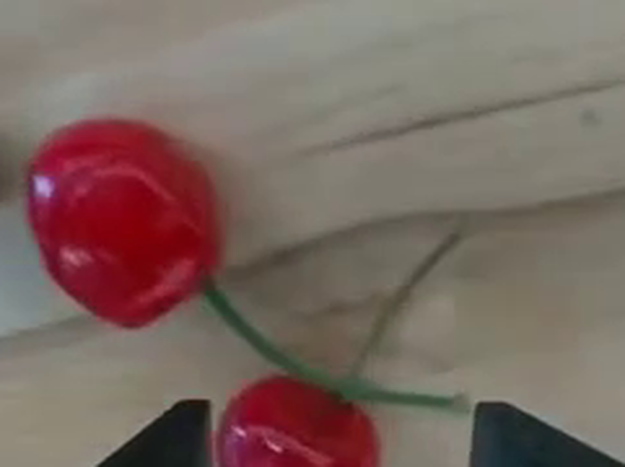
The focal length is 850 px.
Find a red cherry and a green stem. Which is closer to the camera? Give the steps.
Red cherry: pixel (123, 203), depth: about 9.8 cm
Green stem: pixel (353, 387), depth: about 13.1 cm
Compare the depths: 9.8 < 13.1
Closer to the camera: red cherry
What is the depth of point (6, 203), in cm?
12.2
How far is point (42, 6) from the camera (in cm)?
10.9
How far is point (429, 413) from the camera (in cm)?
13.3
